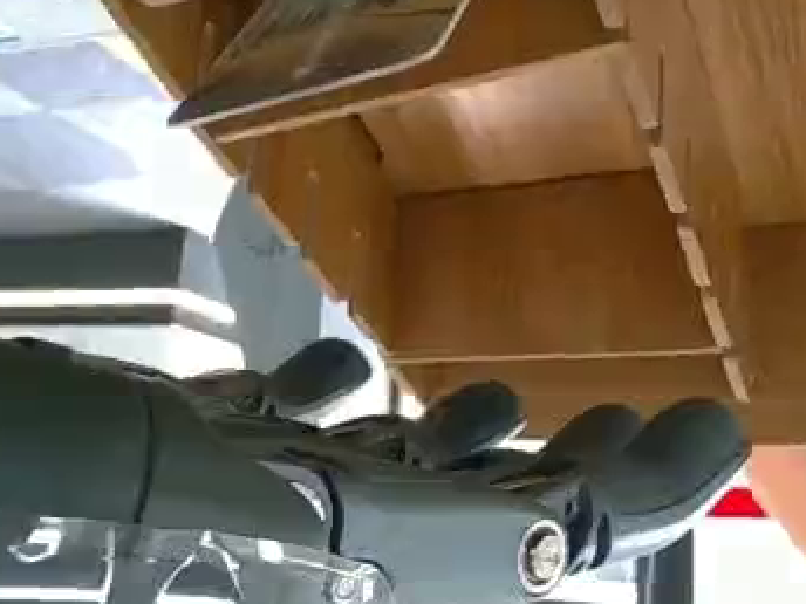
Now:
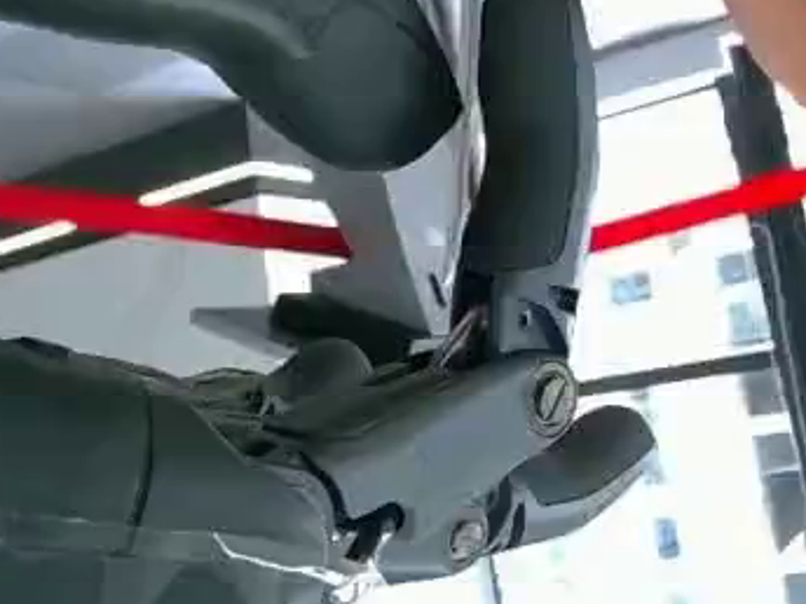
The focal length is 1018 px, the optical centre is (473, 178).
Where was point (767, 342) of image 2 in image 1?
[628, 602]
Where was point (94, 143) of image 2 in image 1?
[22, 229]
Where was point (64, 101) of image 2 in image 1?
[7, 186]
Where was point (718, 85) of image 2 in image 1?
hidden
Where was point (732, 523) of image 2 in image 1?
out of view
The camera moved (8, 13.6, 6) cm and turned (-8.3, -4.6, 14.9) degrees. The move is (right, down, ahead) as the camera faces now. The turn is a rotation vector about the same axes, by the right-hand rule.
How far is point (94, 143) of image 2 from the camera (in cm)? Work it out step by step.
Match in image 1: (22, 229)
Lens distortion: small
Without the rotation = (22, 229) rotated by (8.3, 4.6, -14.9) degrees = (126, 184)
Parallax in y = 184 − 143 = 41 px
Pixels from centre = 184 − 178 = 6 px
Depth = (focal length × move down − pixels from centre × move ahead) / parallax = (1018 × 13.6 − 6 × 6) / 41 = (13844.8 − 36) / 41 = 13808.8 / 41 = 336.8 cm
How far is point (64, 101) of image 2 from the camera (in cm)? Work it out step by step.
Match in image 1: (7, 186)
Lens distortion: small
Without the rotation = (7, 186) rotated by (8.3, 4.6, -14.9) degrees = (100, 148)
Parallax in y = 148 − 101 = 47 px
Pixels from centre = 148 − 178 = -30 px
Depth = (focal length × move down − pixels from centre × move ahead) / parallax = (1018 × 13.6 − (-30) × 6) / 47 = (13844.8 − (-180)) / 47 = 14024.8 / 47 = 298.4 cm
